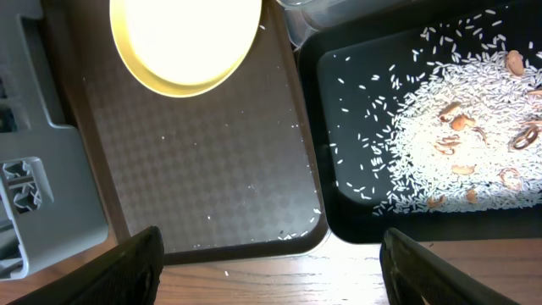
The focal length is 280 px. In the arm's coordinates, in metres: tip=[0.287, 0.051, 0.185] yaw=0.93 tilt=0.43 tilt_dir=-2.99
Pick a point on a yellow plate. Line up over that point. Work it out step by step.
Yellow plate: at (183, 38)
Where the gripper would land: (329, 162)
Offset right in the picture ≈ -0.164 m
Offset up in the picture ≈ 0.132 m
Picture right, in the arm's axes = (cos(yaw), sin(yaw)) = (cos(0.93), sin(0.93)) = (0.598, 0.802)
Picture up, in the arm's axes = (-sin(yaw), cos(yaw)) = (-0.802, 0.598)
Move = offset right · picture right + offset up · picture up = -0.164 · (0.598, 0.802) + 0.132 · (-0.802, 0.598) = (-0.204, -0.053) m
Goal = tip + move = (0.287, 0.051) + (-0.204, -0.053) = (0.083, -0.002) m
Length of the move = √((-0.204)² + (-0.053)²) = 0.211 m
Lined up before moving (within 0.02 m)? 0.211 ≥ 0.02, so no
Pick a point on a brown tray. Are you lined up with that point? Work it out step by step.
Brown tray: at (201, 159)
Where the gripper would land: (329, 162)
Offset right in the picture ≈ -0.148 m
Offset up in the picture ≈ -0.006 m
Picture right, in the arm's axes = (cos(yaw), sin(yaw)) = (cos(0.93), sin(0.93)) = (0.598, 0.802)
Picture up, in the arm's axes = (-sin(yaw), cos(yaw)) = (-0.802, 0.598)
Move = offset right · picture right + offset up · picture up = -0.148 · (0.598, 0.802) + (-0.006) · (-0.802, 0.598) = (-0.084, -0.122) m
Goal = tip + move = (0.287, 0.051) + (-0.084, -0.122) = (0.203, -0.071) m
Length of the move = √((-0.084)² + (-0.122)²) = 0.148 m
Lined up (within 0.02 m)? 0.148 ≥ 0.02, so no
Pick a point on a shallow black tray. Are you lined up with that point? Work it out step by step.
Shallow black tray: at (377, 39)
Where the gripper would land: (329, 162)
Offset right in the picture ≈ 0.040 m
Offset up in the picture ≈ 0.115 m
Picture right, in the arm's axes = (cos(yaw), sin(yaw)) = (cos(0.93), sin(0.93)) = (0.598, 0.802)
Picture up, in the arm's axes = (-sin(yaw), cos(yaw)) = (-0.802, 0.598)
Move = offset right · picture right + offset up · picture up = 0.040 · (0.598, 0.802) + 0.115 · (-0.802, 0.598) = (-0.068, 0.101) m
Goal = tip + move = (0.287, 0.051) + (-0.068, 0.101) = (0.219, 0.152) m
Length of the move = √((-0.068)² + 0.101²) = 0.122 m
Lined up (within 0.02 m)? 0.122 ≥ 0.02, so no
